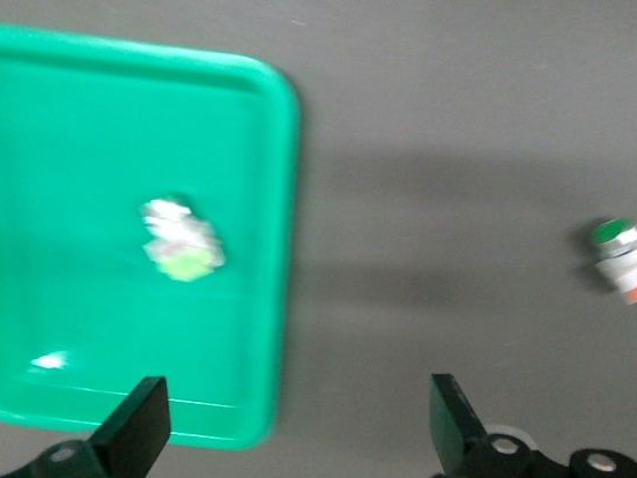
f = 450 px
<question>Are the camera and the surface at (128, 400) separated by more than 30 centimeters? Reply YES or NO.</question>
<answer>NO</answer>
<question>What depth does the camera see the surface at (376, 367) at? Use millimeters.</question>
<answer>398 millimeters</answer>
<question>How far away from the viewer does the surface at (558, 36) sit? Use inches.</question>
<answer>11.5 inches</answer>
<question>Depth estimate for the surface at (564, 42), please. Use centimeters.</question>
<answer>29.5 centimeters</answer>
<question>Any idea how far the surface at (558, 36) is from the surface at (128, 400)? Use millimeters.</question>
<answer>327 millimeters</answer>
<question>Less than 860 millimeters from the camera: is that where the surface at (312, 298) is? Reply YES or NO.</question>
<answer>YES</answer>
